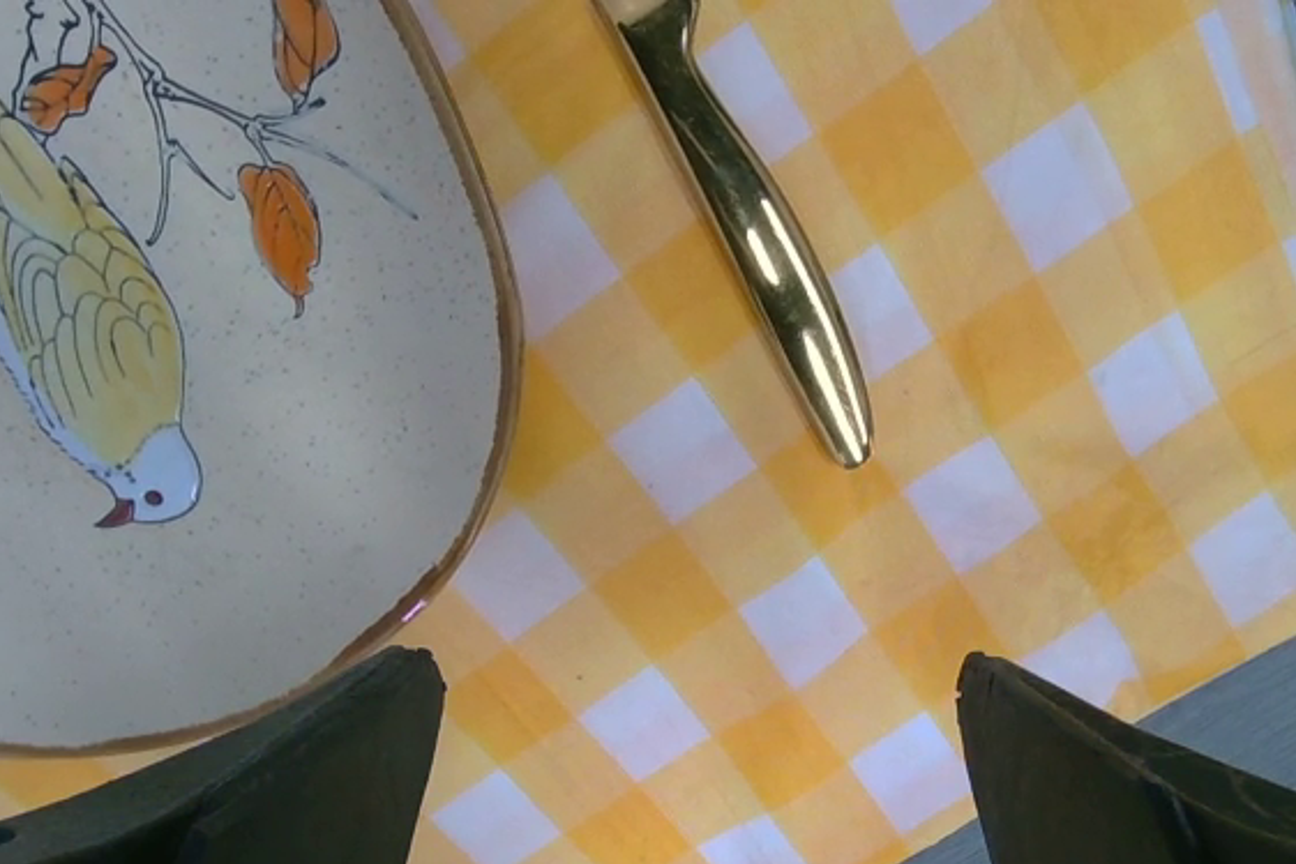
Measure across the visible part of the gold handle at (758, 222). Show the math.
Actual size ≈ 1.5 cm
Edges: (725, 240), (788, 208)
Size in pixels = sqrt((788 - 725)^2 + (240 - 208)^2) = 71 px
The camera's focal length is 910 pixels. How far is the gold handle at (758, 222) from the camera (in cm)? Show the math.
Distance from the camera = focal length * actual size / size in pixels = 910 * 1.5 / 71 = 19.2 cm
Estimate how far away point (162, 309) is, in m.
0.184
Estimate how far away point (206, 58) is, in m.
0.169
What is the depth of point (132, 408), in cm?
18.9
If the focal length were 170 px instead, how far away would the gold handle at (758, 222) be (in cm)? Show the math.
Distance from the camera = focal length * actual size / size in pixels = 170 * 1.5 / 71 = 3.6 cm
